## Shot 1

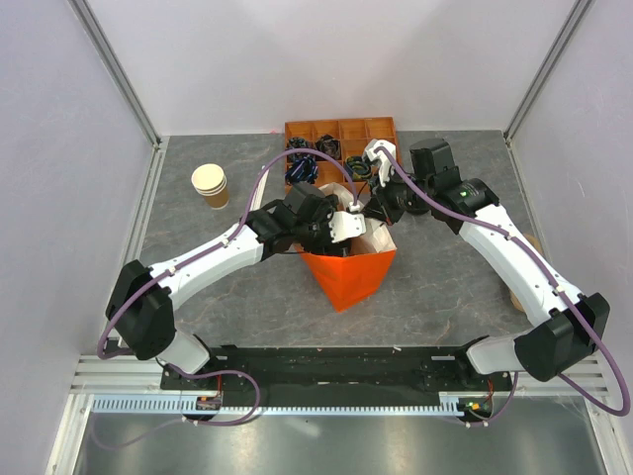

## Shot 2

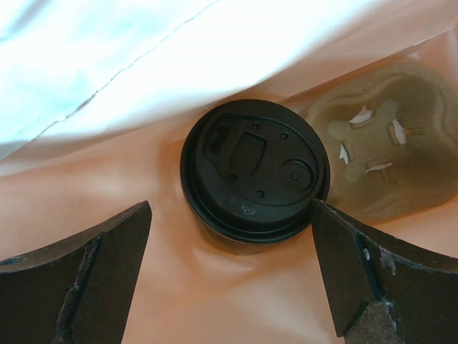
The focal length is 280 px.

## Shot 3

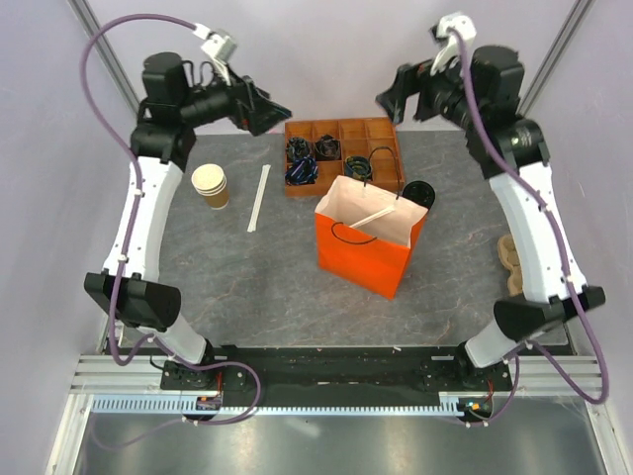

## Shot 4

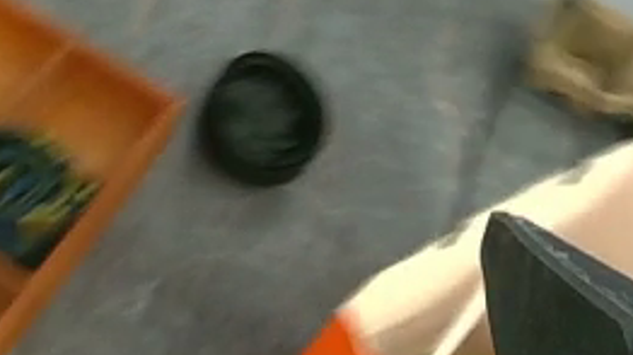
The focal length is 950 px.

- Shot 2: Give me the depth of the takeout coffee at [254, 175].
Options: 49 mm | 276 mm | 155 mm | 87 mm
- 155 mm
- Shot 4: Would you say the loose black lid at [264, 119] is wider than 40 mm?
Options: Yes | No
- Yes
